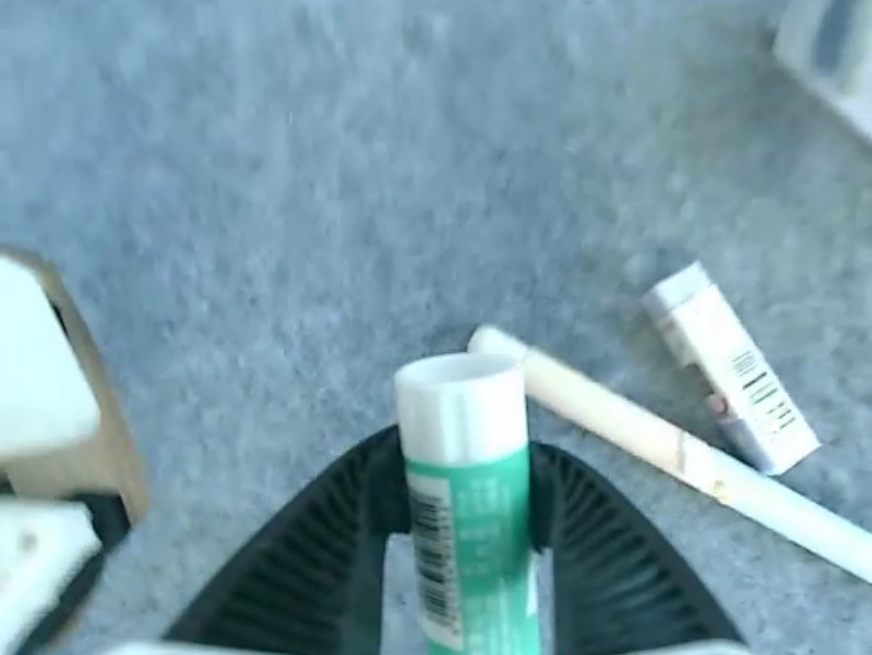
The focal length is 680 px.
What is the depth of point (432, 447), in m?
0.107
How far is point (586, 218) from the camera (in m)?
0.207
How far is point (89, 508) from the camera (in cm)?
17.3
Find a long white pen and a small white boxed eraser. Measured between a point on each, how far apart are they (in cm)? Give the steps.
Long white pen: pixel (700, 466), depth ~ 18.3 cm
Small white boxed eraser: pixel (731, 369), depth ~ 18.3 cm
Offset in the image plane ~ 2.7 cm
Depth offset = 18.3 - 18.3 = 0.0 cm
Distance = sqrt(offset in the image plane**2 + depth offset**2) = sqrt(2.7**2 + 0.0**2) = 2.7 cm
